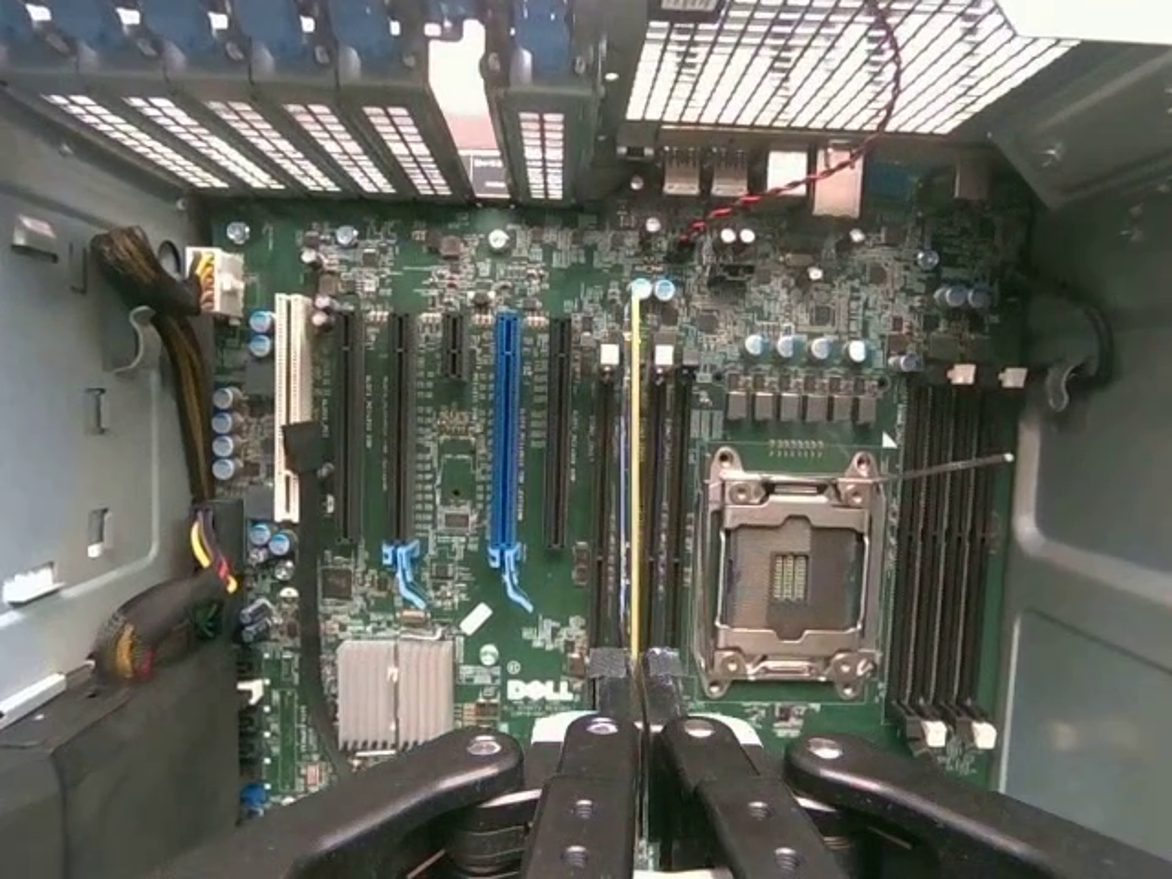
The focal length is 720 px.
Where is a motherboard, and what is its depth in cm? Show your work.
Pixel: (535, 422)
Endpoints: (224, 493), (1011, 473)
Apparent span = √((1011 - 224)² + (493 - 473)²) = 787 px
Physical span ≈ 31.9 cm
Distance from the camera = focal length × physical span / apparent span = 720 × 31.9 / 787 = 29.2 cm
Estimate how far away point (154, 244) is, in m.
0.252
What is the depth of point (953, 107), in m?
0.225
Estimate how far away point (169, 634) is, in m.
0.225
